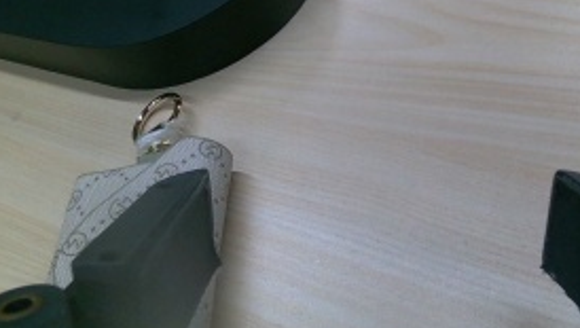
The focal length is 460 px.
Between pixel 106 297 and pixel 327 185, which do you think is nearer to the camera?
pixel 106 297

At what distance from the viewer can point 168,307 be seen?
3.13 inches

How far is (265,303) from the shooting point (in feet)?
0.512

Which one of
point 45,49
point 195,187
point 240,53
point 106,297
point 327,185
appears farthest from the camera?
point 45,49

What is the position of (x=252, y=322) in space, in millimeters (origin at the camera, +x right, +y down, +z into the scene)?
(-12, 53, 154)

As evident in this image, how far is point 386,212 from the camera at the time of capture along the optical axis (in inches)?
6.22

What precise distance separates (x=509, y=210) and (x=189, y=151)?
11.3 cm

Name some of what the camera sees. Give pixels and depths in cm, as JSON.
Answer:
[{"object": "pouch", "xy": [149, 231], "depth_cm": 7.7}]

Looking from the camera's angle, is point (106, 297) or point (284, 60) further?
point (284, 60)

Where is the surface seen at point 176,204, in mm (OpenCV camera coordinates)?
(-20, 7, 87)

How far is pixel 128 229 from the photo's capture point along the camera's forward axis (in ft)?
0.257

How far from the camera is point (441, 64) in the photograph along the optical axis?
18.4cm

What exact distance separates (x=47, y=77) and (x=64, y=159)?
0.068m

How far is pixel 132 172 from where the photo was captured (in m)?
0.176

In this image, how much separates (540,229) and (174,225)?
11.3 cm

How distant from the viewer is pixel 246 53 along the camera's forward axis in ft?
0.736

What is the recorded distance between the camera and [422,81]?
18.2 centimetres

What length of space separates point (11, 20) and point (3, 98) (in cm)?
7.7
